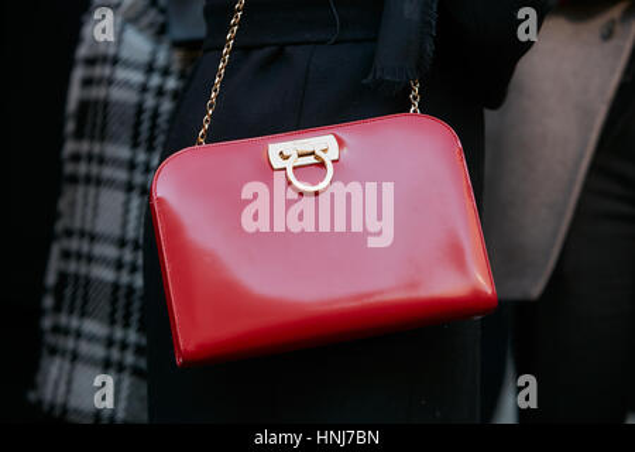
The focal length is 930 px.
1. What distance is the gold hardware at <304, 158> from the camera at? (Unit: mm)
700
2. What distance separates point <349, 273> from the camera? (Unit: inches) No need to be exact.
27
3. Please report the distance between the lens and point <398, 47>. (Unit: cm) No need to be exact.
69
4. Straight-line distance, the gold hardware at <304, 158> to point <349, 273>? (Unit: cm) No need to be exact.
9
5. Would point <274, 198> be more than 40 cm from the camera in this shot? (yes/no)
Yes
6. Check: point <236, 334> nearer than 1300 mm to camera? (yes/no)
Yes
